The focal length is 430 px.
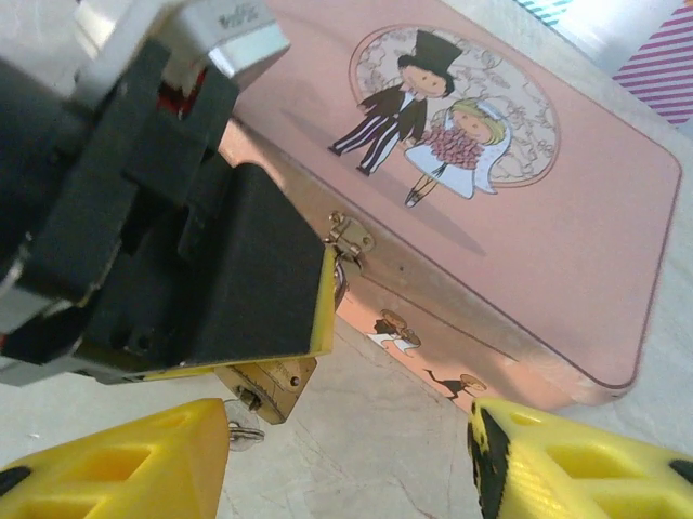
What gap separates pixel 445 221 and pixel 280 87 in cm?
9.4

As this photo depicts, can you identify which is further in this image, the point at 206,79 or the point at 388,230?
the point at 388,230

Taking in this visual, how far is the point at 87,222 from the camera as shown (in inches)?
2.53

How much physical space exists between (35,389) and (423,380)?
18.3 centimetres

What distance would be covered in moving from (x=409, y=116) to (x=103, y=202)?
0.536ft

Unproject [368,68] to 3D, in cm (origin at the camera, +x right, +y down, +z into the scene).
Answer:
(1.4, -9.6, 21.2)

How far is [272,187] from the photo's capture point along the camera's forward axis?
0.404ft

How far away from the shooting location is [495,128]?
0.704 ft

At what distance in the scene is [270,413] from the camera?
136 millimetres

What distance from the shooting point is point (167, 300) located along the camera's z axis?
10.1 cm

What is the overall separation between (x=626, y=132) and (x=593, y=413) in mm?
165

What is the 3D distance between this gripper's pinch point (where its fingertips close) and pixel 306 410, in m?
0.12

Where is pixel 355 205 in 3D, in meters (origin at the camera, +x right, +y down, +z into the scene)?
(0.006, -0.021, 0.166)

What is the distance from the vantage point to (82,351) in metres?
0.08

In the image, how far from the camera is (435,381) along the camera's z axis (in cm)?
22.2

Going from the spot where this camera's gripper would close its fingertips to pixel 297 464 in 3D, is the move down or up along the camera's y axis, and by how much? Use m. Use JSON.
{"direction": "down", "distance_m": 0.058}

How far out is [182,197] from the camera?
0.08 meters

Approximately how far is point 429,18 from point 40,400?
0.923 ft

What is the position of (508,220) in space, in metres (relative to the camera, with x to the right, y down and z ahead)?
(0.072, -0.018, 0.184)

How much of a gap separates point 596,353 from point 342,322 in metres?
0.12

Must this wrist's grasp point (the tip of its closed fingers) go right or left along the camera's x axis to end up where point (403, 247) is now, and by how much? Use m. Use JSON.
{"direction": "right", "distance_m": 0.022}

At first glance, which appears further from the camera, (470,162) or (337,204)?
(470,162)

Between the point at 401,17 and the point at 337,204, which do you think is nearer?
the point at 337,204

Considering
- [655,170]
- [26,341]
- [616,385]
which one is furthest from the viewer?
[655,170]

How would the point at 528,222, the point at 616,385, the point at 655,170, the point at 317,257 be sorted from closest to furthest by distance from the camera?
the point at 317,257
the point at 616,385
the point at 528,222
the point at 655,170

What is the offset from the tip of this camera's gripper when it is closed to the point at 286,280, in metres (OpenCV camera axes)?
(-0.017, -0.030, 0.025)

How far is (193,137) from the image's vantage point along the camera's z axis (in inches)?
3.32
